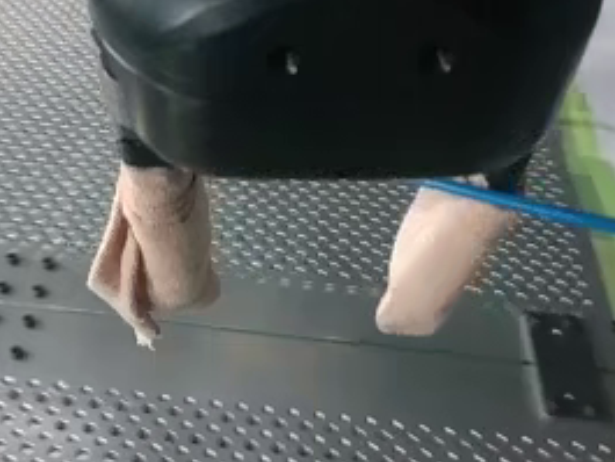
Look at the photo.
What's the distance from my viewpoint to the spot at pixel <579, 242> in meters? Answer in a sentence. The spot at pixel <579, 242> sits 0.710 m from the camera.
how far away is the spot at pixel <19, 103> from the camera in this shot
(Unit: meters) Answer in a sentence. The camera is separated from the spot at pixel <19, 103> by 0.746 m.
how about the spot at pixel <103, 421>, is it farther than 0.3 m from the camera Yes
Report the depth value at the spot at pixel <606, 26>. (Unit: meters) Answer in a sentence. The spot at pixel <606, 26> lies at roughly 0.995 m from the camera.
